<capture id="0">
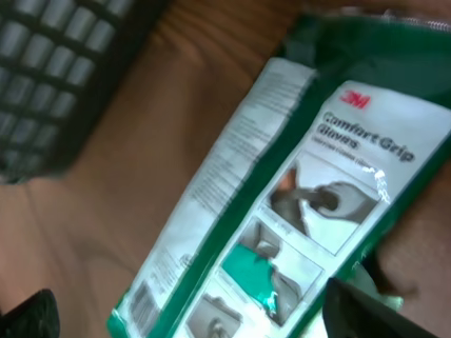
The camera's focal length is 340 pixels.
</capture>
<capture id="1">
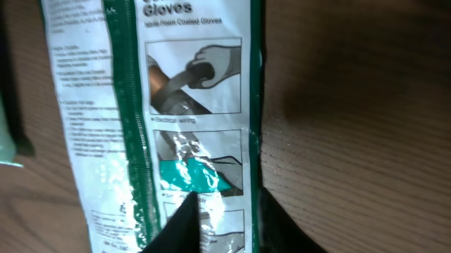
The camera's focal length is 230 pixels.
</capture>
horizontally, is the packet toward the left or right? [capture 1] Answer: left
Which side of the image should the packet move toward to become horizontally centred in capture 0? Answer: left
